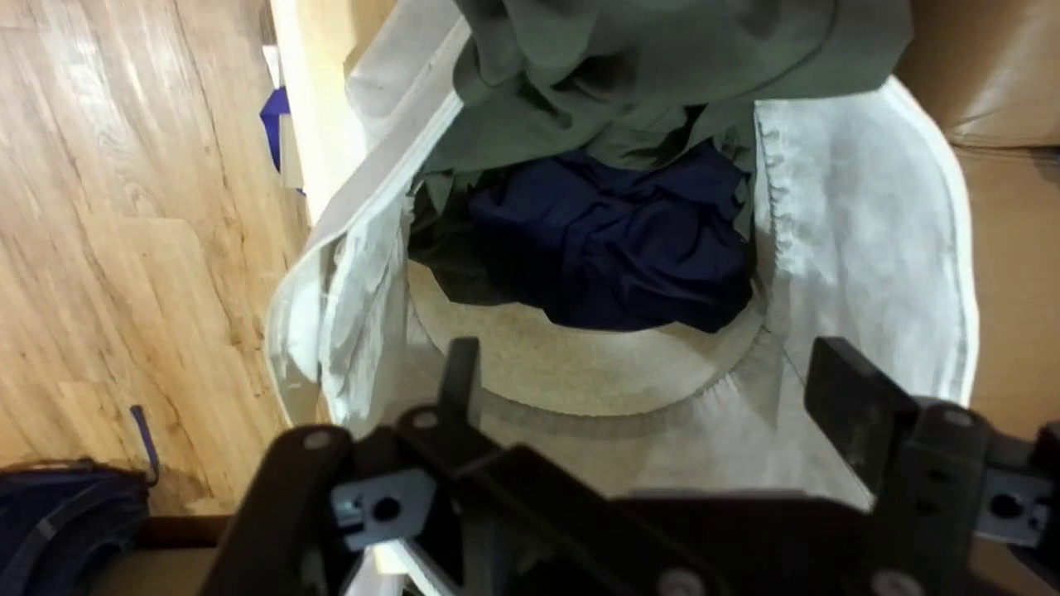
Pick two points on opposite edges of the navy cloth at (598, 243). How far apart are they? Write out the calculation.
Physical size ≈ 23.2 cm
Opposite edges: (475, 251), (737, 235)
Size in the image = √((737 − 475)² + (251 − 235)²) = 262 px
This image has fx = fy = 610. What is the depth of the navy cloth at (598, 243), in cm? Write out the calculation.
Depth = focal length × physical size / size in the image = 610 × 23.2 / 262 = 54.0 cm
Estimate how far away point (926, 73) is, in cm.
66.5
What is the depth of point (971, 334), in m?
0.268
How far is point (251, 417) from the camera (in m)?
1.499
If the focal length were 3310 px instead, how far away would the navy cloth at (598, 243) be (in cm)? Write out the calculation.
Depth = focal length × physical size / size in the image = 3310 × 23.2 / 262 = 293.1 cm
